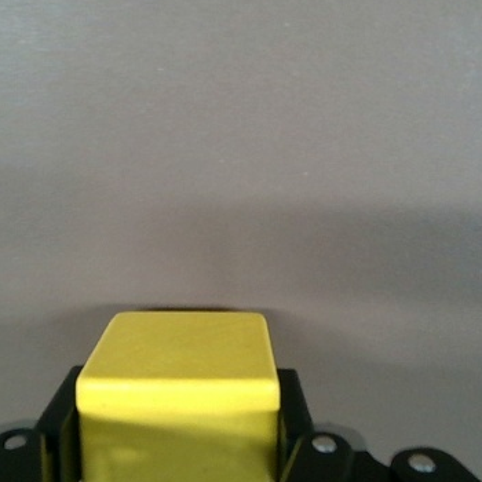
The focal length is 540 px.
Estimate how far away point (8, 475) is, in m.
0.104
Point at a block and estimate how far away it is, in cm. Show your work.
Pixel: (179, 423)
Opposite edges: (80, 422), (278, 422)
Span in the image = 278 - 80 = 198 px
Real span ≈ 4.9 cm
Depth = focal length * real span / span in the image = 540 * 4.9 / 198 = 13.4 cm
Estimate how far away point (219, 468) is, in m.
0.134
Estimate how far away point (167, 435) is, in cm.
13.3
